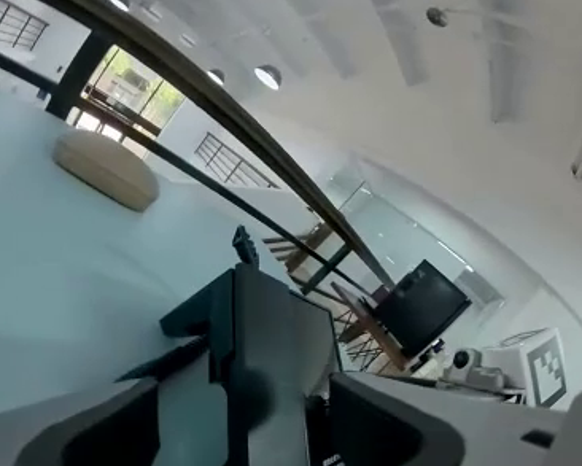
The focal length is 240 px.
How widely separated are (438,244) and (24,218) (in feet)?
17.33

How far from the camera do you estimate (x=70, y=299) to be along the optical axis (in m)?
0.12

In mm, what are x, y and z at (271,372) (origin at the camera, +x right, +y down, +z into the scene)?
(-8, 68, 106)

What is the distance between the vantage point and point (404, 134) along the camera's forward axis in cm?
347.1

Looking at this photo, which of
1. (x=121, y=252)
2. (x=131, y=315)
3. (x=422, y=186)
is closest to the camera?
(x=131, y=315)

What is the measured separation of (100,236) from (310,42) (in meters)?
5.11

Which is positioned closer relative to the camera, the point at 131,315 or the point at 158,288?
the point at 131,315

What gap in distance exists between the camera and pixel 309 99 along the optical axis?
4836 mm

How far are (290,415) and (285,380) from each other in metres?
0.02

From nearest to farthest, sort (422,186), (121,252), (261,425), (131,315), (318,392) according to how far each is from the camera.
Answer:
1. (261,425)
2. (318,392)
3. (131,315)
4. (121,252)
5. (422,186)

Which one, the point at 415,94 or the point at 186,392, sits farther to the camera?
the point at 415,94

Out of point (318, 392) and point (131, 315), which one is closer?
point (318, 392)

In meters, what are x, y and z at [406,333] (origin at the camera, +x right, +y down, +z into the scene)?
(0.697, 0.570, 1.315)

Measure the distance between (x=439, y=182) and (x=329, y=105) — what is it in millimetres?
2600

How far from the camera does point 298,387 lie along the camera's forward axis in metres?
0.12

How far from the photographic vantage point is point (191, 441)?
0.11 metres

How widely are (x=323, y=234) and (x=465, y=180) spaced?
6.457ft

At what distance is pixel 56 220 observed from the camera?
0.16 metres

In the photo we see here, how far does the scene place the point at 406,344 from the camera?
4.222 feet

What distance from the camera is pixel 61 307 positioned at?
0.11m

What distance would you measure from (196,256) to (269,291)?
229 mm

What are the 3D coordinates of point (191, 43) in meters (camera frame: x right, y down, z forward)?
(-2.181, -4.695, 4.813)

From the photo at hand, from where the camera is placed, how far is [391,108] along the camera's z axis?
372.8 centimetres
